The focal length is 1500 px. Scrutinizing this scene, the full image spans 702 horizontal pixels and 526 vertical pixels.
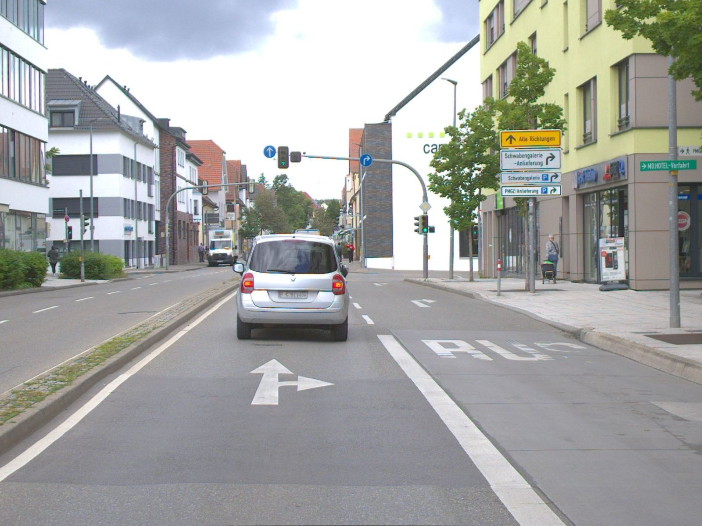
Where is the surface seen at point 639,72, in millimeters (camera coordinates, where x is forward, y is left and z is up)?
(40691, -7806, 5115)

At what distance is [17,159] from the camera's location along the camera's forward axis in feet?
225

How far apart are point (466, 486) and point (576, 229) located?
41174 mm

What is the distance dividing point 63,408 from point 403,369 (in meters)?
5.90

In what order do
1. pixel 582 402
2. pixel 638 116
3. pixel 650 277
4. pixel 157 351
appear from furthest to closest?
pixel 638 116
pixel 650 277
pixel 157 351
pixel 582 402

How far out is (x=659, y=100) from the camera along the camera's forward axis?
38783 millimetres

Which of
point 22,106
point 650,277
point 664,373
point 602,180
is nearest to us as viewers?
point 664,373

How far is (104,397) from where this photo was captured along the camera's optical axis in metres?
14.1

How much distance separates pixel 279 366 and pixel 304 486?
8.55 m

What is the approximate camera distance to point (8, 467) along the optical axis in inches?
393

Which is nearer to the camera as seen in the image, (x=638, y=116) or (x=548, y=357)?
(x=548, y=357)

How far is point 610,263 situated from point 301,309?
82.1 ft

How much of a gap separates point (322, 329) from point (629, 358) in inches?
184

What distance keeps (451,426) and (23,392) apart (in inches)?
183

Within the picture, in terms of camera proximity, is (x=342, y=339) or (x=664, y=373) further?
(x=342, y=339)

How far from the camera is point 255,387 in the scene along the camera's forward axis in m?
15.2

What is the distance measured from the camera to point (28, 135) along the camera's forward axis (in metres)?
71.6

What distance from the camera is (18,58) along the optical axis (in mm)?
68630

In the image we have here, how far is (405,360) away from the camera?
1925 centimetres

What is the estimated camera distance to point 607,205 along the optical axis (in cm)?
4562

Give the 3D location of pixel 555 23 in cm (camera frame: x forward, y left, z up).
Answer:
(5421, -736, 856)

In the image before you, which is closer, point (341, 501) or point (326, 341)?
point (341, 501)

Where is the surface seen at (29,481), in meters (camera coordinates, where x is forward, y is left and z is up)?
(9.32, 2.00, -1.35)
